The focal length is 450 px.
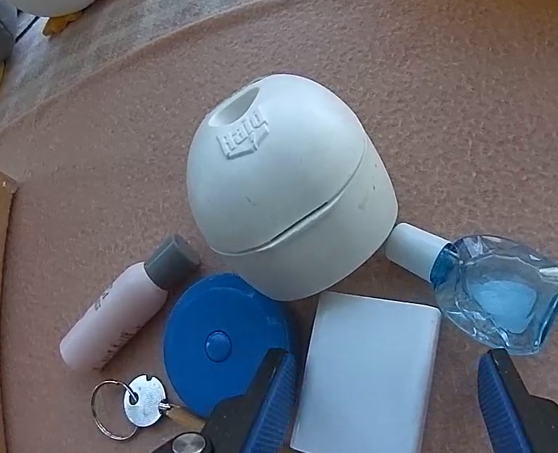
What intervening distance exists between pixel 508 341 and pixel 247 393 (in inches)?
2.82

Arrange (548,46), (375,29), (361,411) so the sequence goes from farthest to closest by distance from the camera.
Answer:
(375,29) → (548,46) → (361,411)

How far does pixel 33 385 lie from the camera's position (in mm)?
195

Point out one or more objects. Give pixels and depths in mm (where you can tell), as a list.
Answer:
- key ring [129,408]
- blue disc [224,342]: 142 mm
- clear blue bottle [493,295]
- pink bottle [122,310]: 161 mm
- white charger [366,382]: 109 mm

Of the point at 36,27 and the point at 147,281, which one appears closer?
the point at 147,281

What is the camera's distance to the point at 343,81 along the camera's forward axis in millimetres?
173

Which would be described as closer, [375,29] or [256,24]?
[375,29]

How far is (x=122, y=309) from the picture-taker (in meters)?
0.161

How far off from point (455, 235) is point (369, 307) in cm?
4.2

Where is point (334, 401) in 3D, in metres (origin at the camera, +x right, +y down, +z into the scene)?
(0.013, 0.046, 0.112)

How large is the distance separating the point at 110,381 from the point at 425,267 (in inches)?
5.11

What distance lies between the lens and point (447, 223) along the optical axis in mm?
137

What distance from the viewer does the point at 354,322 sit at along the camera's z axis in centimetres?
11.6

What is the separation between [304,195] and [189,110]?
0.122 metres

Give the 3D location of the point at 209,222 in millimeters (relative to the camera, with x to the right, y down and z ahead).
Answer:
(-17, -1, 112)

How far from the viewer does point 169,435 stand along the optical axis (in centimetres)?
15.5

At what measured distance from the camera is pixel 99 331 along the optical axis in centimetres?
16.2

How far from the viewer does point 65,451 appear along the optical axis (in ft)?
0.575
